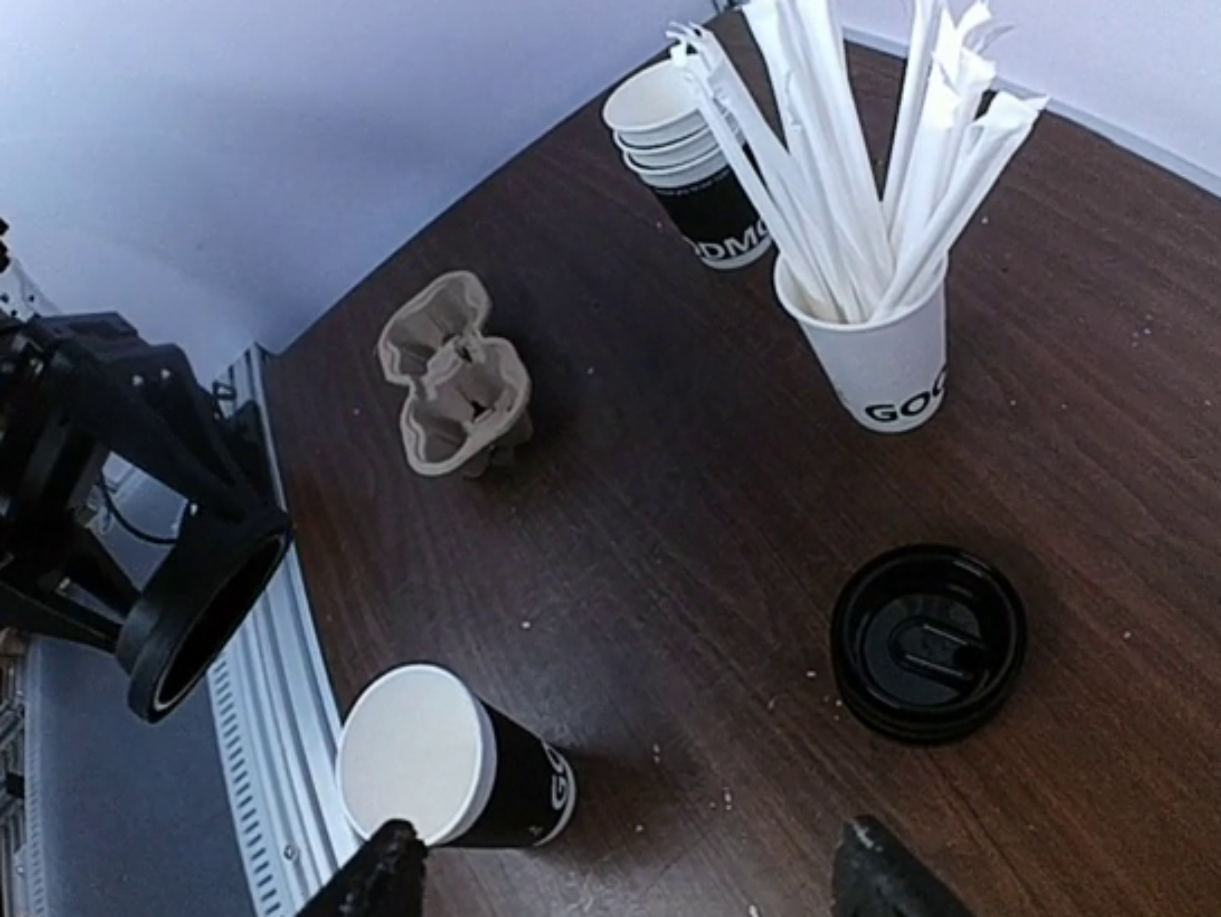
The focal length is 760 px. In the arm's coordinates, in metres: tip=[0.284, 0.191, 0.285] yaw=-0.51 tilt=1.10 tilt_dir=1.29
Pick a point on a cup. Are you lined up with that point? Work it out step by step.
Cup: at (430, 759)
Spot straight below the gripper: (878, 902)
Offset right in the picture ≈ -0.171 m
Offset up in the picture ≈ 0.070 m
Picture right, in the arm's axes = (cos(yaw), sin(yaw)) = (cos(-0.51), sin(-0.51)) = (0.873, -0.488)
Picture up, in the arm's axes = (-sin(yaw), cos(yaw)) = (0.488, 0.873)
Move = offset right × picture right + offset up × picture up = -0.171 × (0.873, -0.488) + 0.070 × (0.488, 0.873) = (-0.115, 0.145) m
Goal = tip + move = (0.284, 0.191) + (-0.115, 0.145) = (0.169, 0.336) m
Length of the move = √((-0.115)² + 0.145²) = 0.185 m
Lined up (within 0.02 m)? 0.185 ≥ 0.02, so no
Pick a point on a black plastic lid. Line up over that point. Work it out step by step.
Black plastic lid: at (931, 629)
Spot straight below the gripper: (878, 902)
Offset right in the picture ≈ 0.045 m
Offset up in the picture ≈ 0.118 m
Picture right, in the arm's axes = (cos(yaw), sin(yaw)) = (cos(-0.51), sin(-0.51)) = (0.873, -0.488)
Picture up, in the arm's axes = (-sin(yaw), cos(yaw)) = (0.488, 0.873)
Move = offset right × picture right + offset up × picture up = 0.045 × (0.873, -0.488) + 0.118 × (0.488, 0.873) = (0.097, 0.081) m
Goal = tip + move = (0.284, 0.191) + (0.097, 0.081) = (0.381, 0.272) m
Length of the move = √(0.097² + 0.081²) = 0.126 m
Lined up before moving (within 0.02 m)? 0.126 ≥ 0.02, so no
